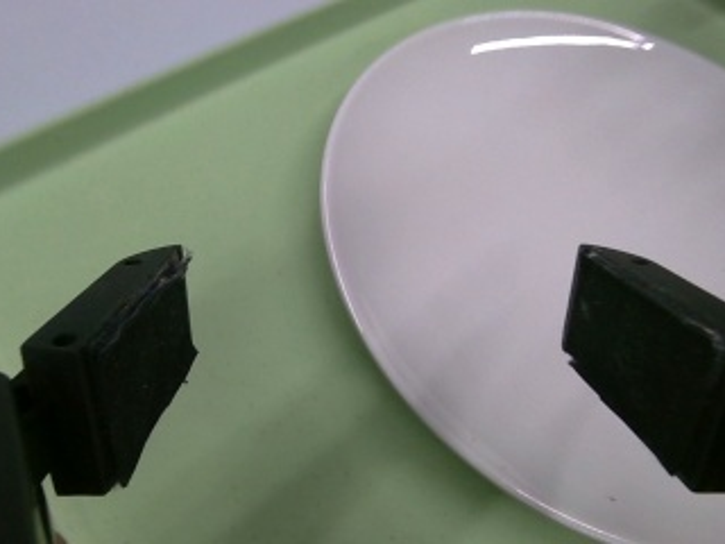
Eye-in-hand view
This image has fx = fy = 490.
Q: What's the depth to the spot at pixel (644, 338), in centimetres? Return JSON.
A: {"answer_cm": 8.2}
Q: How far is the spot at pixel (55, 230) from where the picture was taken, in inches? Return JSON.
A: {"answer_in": 5.8}
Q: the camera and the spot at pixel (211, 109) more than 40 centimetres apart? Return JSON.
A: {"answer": false}
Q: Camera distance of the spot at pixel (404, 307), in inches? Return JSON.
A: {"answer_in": 6.1}
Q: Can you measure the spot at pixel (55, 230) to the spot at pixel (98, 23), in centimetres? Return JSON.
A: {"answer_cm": 10.2}
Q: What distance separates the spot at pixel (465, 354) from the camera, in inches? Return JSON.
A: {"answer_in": 6.0}
